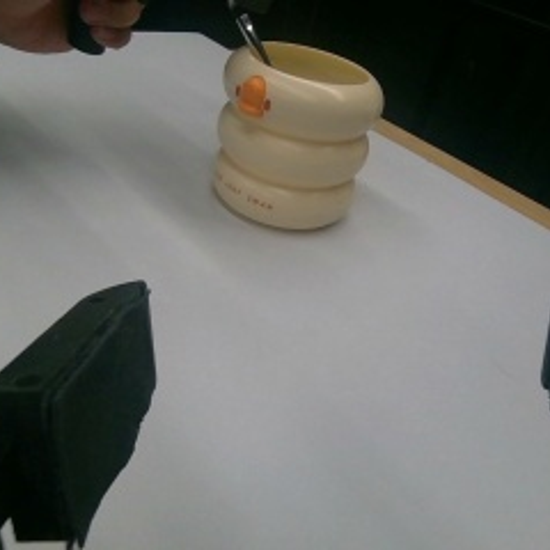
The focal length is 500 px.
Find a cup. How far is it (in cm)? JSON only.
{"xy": [303, 108], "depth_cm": 28.2}
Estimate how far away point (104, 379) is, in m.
0.073
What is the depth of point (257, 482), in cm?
19.4
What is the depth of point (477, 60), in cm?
156.2
